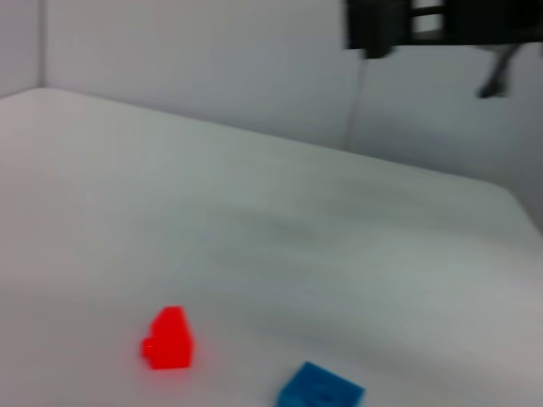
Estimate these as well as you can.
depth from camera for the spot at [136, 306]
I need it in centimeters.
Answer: I'd say 32 centimeters.
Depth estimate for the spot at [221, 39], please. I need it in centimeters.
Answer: Maybe 69 centimeters.
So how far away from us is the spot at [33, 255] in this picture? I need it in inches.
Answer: The depth is 14 inches.
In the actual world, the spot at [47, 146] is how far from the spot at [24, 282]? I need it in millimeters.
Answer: Looks like 241 millimeters.
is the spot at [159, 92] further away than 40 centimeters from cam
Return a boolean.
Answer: true
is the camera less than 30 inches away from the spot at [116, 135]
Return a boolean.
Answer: true
